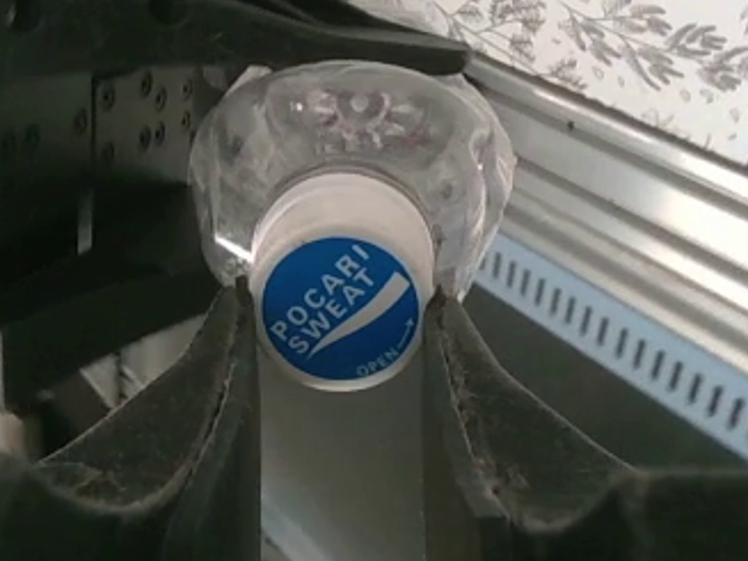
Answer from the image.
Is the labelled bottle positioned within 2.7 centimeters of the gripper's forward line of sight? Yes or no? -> Yes.
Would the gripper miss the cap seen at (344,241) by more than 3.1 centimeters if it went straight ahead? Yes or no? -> No.
